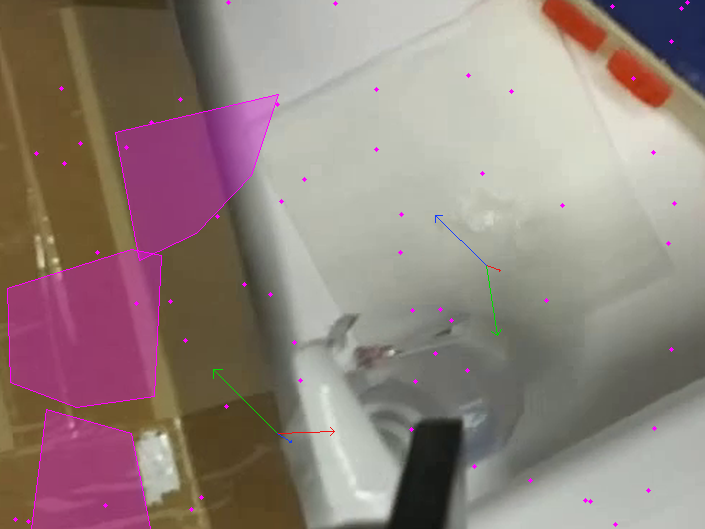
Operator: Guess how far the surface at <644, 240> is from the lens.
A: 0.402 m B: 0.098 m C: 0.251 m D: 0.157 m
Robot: A
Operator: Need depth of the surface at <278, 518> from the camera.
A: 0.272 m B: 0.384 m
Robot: B
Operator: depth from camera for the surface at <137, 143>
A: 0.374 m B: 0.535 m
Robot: A
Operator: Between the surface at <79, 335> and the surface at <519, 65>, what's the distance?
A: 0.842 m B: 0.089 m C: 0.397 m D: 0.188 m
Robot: D
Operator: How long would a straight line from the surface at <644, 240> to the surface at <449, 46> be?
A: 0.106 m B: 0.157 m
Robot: A
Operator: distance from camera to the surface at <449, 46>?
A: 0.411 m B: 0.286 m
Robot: A
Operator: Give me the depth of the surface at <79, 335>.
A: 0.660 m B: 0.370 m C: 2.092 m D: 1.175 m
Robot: B
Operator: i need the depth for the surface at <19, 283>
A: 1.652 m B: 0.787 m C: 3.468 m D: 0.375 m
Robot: D
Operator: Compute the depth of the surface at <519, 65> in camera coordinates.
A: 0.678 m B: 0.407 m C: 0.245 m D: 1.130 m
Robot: B
